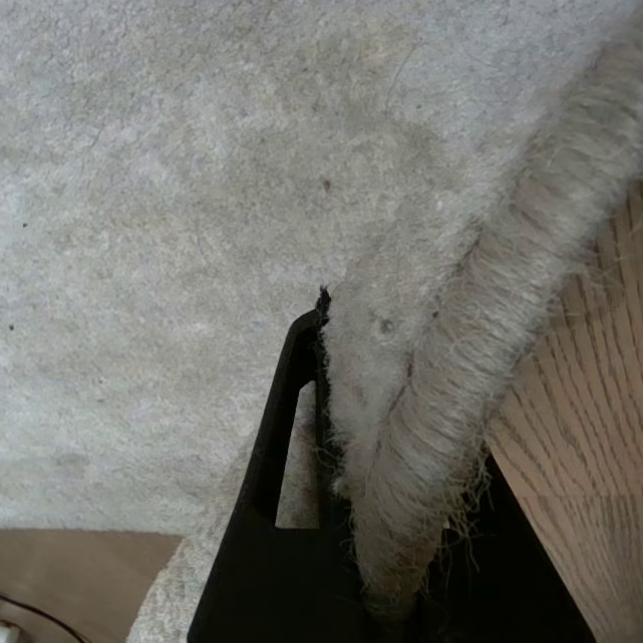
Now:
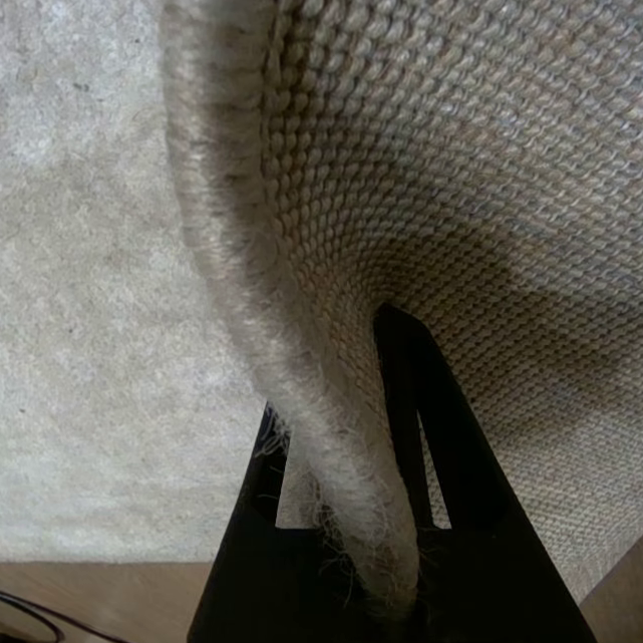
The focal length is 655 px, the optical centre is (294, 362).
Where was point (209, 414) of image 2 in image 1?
[8, 392]
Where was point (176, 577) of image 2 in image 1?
[46, 543]
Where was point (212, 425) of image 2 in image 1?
[15, 402]
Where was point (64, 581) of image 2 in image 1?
out of view
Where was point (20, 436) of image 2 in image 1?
out of view
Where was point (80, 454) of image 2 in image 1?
out of view
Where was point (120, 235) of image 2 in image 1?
out of view
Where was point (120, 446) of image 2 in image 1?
out of view
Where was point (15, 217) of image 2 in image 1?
out of view
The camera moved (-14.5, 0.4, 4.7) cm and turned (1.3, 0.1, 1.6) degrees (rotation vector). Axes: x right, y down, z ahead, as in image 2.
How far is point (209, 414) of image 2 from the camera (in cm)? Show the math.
Match in image 1: (8, 392)
Lens distortion: small
Without the rotation = (8, 392) rotated by (-1.3, -0.1, -1.6) degrees = (7, 415)
Shift in x = 7 − 209 = -202 px
Pixels from centre = 7 − 294 = -287 px
Depth = (focal length × move right − pixels from centre × move ahead) ÷ shift = (655 × (-14.5) − (-287) × 4.7) ÷ (-202) = (-9497.5 − (-1348.9)) ÷ (-202) = -8148.6 ÷ (-202) = 40.3 cm
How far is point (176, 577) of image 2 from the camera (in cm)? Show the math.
Match in image 1: (46, 543)
Lens distortion: small
Without the rotation = (46, 543) rotated by (-1.3, -0.1, -1.6) degrees = (48, 566)
Shift in x = 48 − 176 = -128 px
Pixels from centre = 48 − 294 = -246 px
Depth = (focal length × move right − pixels from centre × move ahead) ÷ shift = (655 × (-14.5) − (-246) × 4.7) ÷ (-128) = (-9497.5 − (-1156.2)) ÷ (-128) = -8341.3 ÷ (-128) = 65.2 cm
